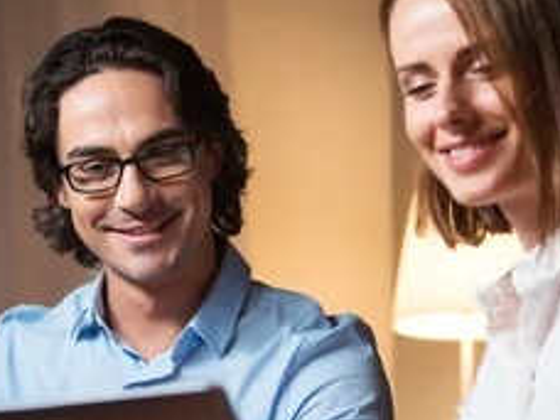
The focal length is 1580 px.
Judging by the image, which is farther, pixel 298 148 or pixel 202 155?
pixel 298 148

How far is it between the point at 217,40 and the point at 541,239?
2200 millimetres

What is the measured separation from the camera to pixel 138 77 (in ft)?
7.34

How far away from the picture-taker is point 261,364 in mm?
2072

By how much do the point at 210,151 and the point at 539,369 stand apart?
3.39 ft

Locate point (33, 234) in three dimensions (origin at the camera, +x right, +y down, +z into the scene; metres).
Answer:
(-0.52, 0.05, 3.32)

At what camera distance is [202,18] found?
3576 mm

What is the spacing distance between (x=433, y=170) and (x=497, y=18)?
0.72 ft

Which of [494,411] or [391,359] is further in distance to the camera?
[391,359]

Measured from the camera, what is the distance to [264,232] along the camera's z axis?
3.65m

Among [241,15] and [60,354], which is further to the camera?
[241,15]

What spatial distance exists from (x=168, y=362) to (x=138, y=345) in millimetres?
95

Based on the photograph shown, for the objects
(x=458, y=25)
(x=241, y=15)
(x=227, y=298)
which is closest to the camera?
(x=458, y=25)

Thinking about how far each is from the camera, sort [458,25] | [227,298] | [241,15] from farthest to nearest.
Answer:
[241,15] > [227,298] > [458,25]

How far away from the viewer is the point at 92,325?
2.22 metres

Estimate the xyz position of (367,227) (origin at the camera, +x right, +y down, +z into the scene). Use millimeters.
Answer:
(209, 42, 3843)

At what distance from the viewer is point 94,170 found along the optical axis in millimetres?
2166

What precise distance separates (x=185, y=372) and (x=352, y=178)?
70.7 inches

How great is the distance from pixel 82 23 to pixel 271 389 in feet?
5.25

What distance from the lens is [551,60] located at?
4.57 ft

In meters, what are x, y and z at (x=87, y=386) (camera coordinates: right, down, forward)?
(-0.27, 0.25, 2.18)

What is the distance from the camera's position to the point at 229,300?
7.04ft

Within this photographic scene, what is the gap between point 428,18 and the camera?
148 centimetres
